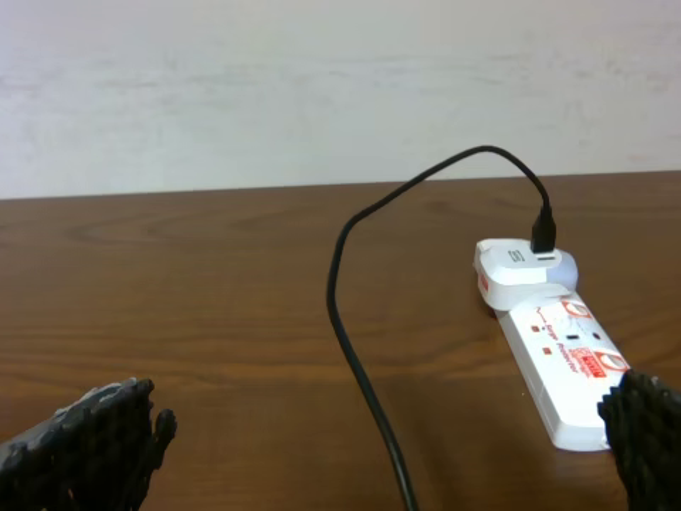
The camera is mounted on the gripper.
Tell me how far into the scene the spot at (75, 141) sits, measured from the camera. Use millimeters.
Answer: 605
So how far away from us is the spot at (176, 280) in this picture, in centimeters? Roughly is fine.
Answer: 46
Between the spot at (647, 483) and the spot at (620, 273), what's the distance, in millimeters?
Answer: 385
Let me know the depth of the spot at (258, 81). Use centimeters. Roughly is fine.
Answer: 56
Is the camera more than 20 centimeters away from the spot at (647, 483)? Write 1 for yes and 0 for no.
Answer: 0
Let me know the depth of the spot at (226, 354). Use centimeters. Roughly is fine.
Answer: 36
